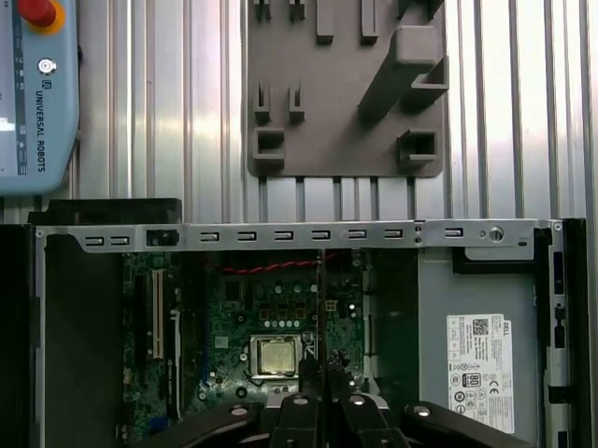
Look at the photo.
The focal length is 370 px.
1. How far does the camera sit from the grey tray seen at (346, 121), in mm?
389 mm
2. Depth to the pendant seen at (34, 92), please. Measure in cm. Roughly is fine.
35 cm
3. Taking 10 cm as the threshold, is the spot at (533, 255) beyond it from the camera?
Yes
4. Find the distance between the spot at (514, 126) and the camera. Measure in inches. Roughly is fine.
16 in
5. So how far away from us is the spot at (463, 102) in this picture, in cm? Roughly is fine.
40 cm
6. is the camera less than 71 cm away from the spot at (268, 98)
Yes
